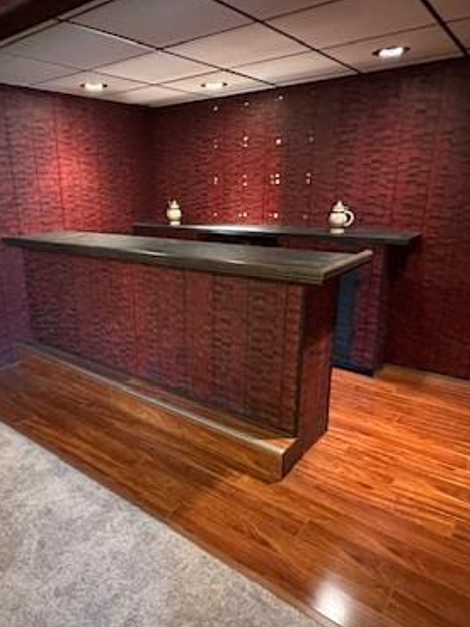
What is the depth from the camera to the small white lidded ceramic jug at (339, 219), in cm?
326.4
